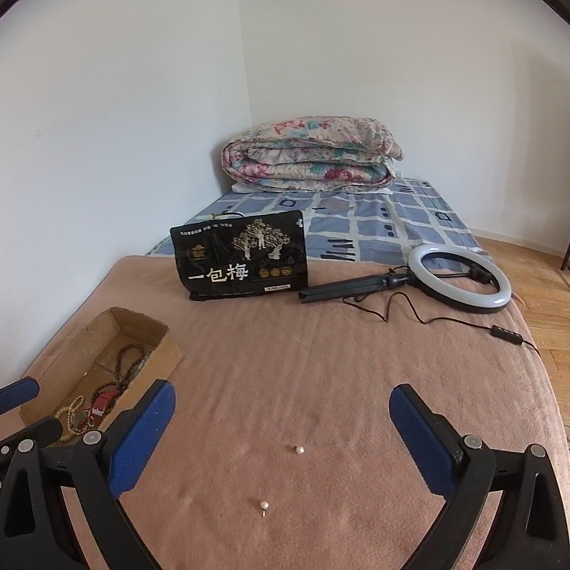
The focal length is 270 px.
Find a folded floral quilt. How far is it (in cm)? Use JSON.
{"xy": [313, 154], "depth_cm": 95.3}
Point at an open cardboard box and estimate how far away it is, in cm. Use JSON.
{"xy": [166, 347], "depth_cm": 34.6}
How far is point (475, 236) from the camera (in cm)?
133.5
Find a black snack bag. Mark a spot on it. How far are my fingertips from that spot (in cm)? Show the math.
Where the fingertips would meet: pixel (282, 379), depth: about 12.9 cm
Black snack bag: pixel (245, 263), depth: about 47.1 cm
Ahead = object depth - fingertip depth = 47.1 - 12.9 = 34.2 cm
Right of the fingertips: about -6.2 cm
Down from the fingertips: about -10.9 cm
Distance = sqrt(ahead^2 + right^2 + down^2) = sqrt(34.2^2 + (-6.2)^2 + (-10.9)^2) = 36.4 cm
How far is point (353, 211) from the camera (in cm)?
84.9
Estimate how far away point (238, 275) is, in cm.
47.8
